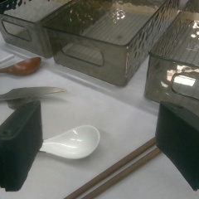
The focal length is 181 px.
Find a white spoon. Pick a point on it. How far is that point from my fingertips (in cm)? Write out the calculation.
Where the fingertips would meet: pixel (97, 110), depth ≈ 11.2 cm
White spoon: pixel (73, 143), depth ≈ 23.3 cm
Ahead = object depth - fingertip depth = 23.3 - 11.2 = 12.1 cm
Right of the fingertips ≈ -2.1 cm
Down from the fingertips ≈ 5.1 cm
Total distance = sqrt(ahead^2 + right^2 + down^2) = sqrt(12.1^2 + (-2.1)^2 + 5.1^2) = 13.3 cm
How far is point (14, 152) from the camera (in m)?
0.065
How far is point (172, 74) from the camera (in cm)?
20.9
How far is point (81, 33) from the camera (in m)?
0.398
